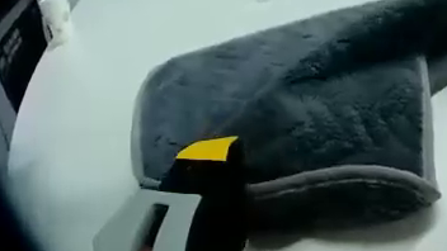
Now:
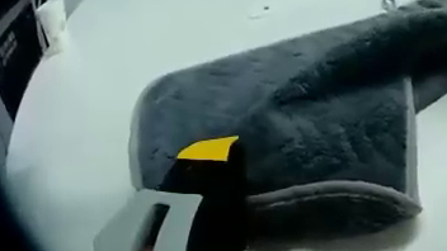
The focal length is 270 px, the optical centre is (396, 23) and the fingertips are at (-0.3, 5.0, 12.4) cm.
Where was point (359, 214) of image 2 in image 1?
[376, 201]
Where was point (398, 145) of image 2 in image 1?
[413, 128]
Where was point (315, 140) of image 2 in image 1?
[327, 123]
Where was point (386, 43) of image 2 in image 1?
[399, 19]
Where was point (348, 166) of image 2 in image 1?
[362, 150]
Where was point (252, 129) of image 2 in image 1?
[258, 113]
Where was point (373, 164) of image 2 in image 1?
[389, 147]
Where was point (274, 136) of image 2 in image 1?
[284, 119]
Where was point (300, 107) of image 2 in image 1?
[311, 87]
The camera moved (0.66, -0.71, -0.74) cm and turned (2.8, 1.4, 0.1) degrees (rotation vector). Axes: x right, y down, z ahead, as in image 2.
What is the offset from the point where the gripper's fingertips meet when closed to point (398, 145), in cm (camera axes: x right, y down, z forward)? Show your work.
In image 1: (413, 128)
Lens distortion: too large to triangulate
Depth by eye ≈ 17.2 cm
Right of the camera ≈ 0.1 cm
Down from the camera ≈ 8.4 cm
From the fingertips = (right, down, depth) - fingertips = (0.1, 8.4, 17.2) - (-0.3, 5.0, 12.4) = (0.4, 3.4, 4.8) cm
Between the fingers? no
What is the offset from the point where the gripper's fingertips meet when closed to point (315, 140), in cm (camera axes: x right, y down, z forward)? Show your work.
In image 1: (327, 123)
Lens distortion: too large to triangulate
Depth by eye ≈ 15.9 cm
Right of the camera ≈ -5.3 cm
Down from the camera ≈ 7.6 cm
From the fingertips = (right, down, depth) - fingertips = (-5.3, 7.6, 15.9) - (-0.3, 5.0, 12.4) = (-5.0, 2.6, 3.5) cm
Between the fingers? no
